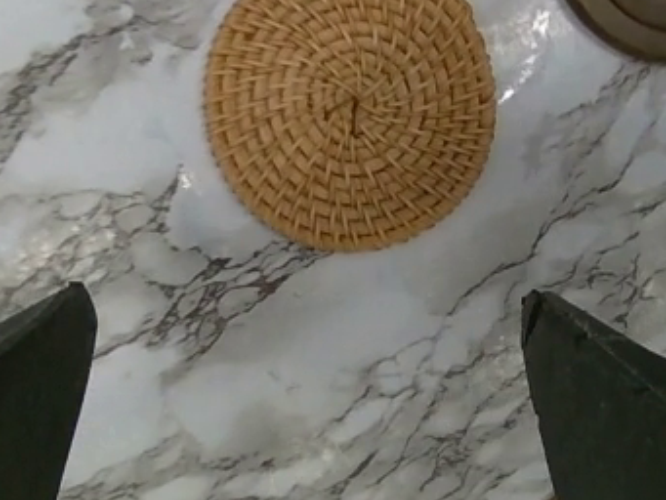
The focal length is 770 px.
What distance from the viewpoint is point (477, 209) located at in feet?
0.865

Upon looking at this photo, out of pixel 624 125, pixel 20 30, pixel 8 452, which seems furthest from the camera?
pixel 624 125

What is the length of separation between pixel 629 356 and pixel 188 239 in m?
0.174

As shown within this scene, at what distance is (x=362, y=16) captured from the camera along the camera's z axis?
0.810ft

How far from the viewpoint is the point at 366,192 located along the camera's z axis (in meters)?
0.254

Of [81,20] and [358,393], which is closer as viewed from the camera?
[81,20]

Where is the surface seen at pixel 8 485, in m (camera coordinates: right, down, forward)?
(-0.048, 0.035, 0.114)

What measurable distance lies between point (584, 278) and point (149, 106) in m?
0.161

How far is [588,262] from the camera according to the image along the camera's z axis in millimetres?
270

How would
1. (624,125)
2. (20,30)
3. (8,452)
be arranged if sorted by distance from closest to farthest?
(8,452), (20,30), (624,125)

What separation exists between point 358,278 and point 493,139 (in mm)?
66

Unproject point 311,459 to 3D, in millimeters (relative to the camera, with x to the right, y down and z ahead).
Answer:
(-7, 72, 269)

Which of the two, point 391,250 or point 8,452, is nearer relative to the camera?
point 8,452

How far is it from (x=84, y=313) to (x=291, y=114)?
0.120m

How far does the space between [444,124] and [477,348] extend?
79 millimetres

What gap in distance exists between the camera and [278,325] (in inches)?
10.31

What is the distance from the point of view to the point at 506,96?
26.0 cm

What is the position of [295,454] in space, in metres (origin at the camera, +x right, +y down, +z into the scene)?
(-0.013, 0.070, 0.268)

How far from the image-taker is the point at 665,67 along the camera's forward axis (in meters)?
0.264

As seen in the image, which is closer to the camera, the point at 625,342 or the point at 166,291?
the point at 625,342

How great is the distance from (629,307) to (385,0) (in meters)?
0.138

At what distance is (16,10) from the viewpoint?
0.242 meters

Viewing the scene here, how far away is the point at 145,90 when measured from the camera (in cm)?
24.8
